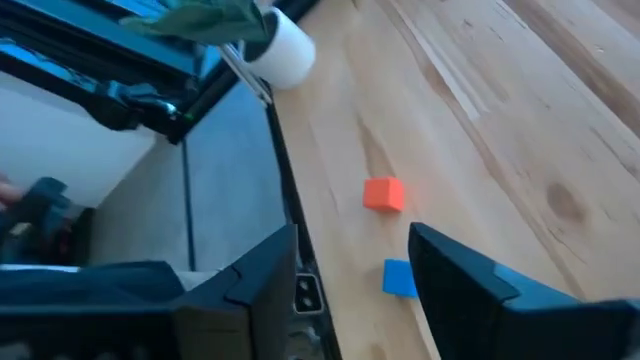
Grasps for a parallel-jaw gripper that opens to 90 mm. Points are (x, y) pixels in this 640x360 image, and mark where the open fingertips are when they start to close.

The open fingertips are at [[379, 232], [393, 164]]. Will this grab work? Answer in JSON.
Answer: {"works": true}

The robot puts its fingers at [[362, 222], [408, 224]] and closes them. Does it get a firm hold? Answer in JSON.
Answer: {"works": false, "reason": "misses"}

